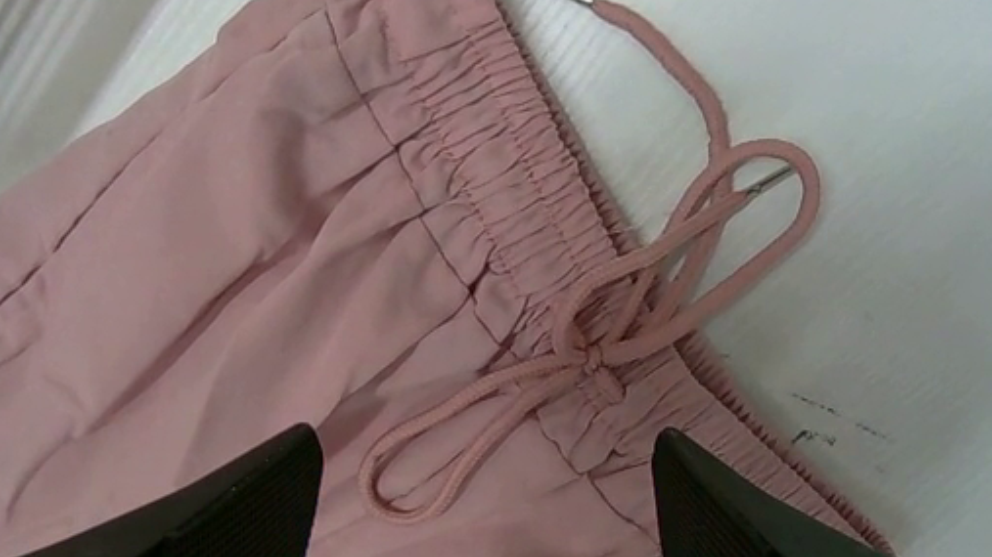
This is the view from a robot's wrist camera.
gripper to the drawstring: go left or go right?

right

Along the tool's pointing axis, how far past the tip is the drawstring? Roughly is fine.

68 mm

